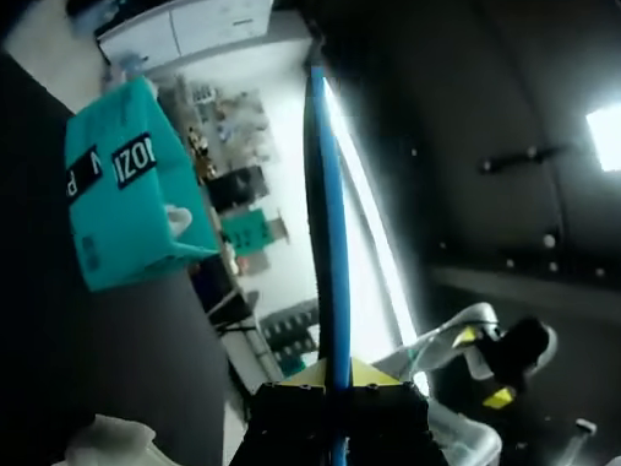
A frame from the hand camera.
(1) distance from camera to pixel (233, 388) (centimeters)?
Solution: Roughly 276.0 cm
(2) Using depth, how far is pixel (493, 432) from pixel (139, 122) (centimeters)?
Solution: Roughly 91.0 cm
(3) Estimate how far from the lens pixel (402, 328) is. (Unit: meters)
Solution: Roughly 3.301 m
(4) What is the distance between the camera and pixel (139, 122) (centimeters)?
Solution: Roughly 27.5 cm
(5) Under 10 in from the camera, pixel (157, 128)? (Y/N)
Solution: N
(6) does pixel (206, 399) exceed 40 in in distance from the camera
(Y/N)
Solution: N
